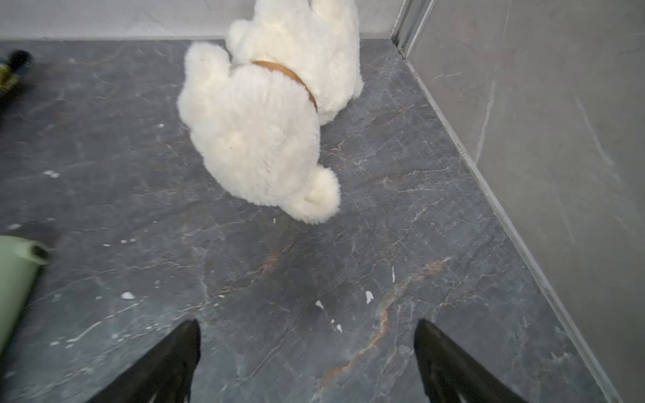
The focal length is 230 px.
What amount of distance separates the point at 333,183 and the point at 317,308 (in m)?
0.109

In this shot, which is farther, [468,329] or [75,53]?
[75,53]

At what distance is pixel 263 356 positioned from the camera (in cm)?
17.9

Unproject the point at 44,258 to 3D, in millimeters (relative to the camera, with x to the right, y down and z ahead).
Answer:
(-218, 43, 185)

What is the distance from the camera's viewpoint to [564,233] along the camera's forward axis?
0.875 feet

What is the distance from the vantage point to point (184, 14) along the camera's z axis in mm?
334

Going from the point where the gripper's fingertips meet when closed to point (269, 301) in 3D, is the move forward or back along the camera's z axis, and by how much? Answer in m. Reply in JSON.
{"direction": "forward", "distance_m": 0.101}

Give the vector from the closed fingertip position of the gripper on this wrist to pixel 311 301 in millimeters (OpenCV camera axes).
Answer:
(0, 32, 105)

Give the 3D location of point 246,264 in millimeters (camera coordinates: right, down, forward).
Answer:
(-59, 53, 208)

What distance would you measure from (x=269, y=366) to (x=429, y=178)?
0.822ft

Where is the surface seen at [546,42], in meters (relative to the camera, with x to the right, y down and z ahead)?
(0.269, -0.169, 0.257)

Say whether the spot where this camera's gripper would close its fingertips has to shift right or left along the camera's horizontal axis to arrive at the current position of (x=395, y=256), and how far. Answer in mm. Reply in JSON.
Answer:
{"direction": "right", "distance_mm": 85}

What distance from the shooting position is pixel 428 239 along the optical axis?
24.0 cm

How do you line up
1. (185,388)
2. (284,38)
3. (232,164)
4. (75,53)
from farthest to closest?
(75,53), (284,38), (232,164), (185,388)

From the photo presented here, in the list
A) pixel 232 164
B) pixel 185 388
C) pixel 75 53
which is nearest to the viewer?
pixel 185 388

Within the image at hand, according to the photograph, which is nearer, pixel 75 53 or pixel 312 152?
pixel 312 152

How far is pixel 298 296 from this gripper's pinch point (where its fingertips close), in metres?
0.110

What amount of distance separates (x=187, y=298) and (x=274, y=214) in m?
0.101

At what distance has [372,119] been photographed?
12.08 inches

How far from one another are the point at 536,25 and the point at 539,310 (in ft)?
0.972

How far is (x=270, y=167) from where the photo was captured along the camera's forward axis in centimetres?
16.9

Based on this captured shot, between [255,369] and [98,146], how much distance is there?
264mm

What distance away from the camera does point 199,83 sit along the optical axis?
16.2 centimetres

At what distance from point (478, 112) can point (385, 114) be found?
15.0 centimetres

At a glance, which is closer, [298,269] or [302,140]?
[302,140]

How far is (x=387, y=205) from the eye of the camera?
0.252 m

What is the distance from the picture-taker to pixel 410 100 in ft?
1.096
